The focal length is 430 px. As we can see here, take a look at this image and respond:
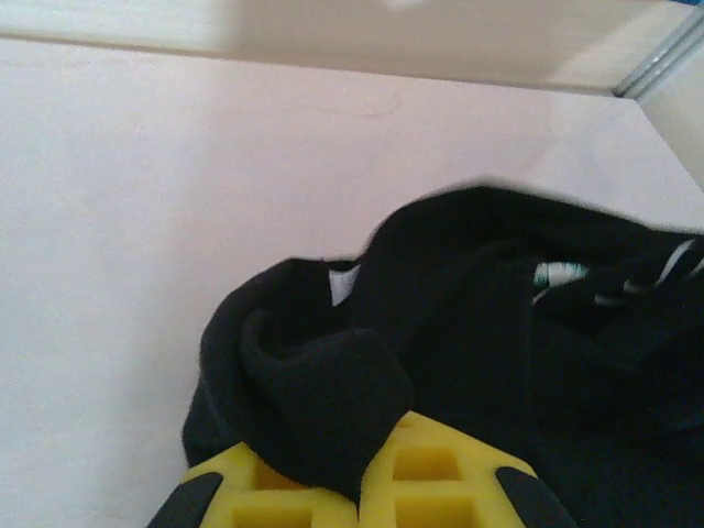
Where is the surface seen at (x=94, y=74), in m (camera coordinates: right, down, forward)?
(-0.212, -0.155, 0.351)

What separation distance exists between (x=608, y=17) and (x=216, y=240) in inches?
22.84

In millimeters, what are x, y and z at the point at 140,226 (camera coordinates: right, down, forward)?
(-149, -26, 303)

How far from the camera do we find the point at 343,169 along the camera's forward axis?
39.5 centimetres

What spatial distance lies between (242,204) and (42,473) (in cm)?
20.9

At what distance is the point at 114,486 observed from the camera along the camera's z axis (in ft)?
0.747

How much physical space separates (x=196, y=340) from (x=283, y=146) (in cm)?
19.0

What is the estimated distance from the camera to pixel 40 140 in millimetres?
307

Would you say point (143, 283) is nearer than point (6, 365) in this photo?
No

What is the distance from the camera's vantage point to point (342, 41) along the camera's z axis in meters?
0.455

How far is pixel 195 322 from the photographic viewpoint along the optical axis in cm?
28.4

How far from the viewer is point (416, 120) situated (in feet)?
1.530

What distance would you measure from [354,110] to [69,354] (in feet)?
1.076

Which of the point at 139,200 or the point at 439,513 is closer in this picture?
the point at 439,513

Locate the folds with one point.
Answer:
(462, 331)

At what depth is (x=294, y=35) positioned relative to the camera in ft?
1.410

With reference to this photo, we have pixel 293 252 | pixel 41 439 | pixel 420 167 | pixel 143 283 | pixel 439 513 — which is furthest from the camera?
pixel 420 167

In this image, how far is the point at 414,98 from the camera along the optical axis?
48.5 centimetres
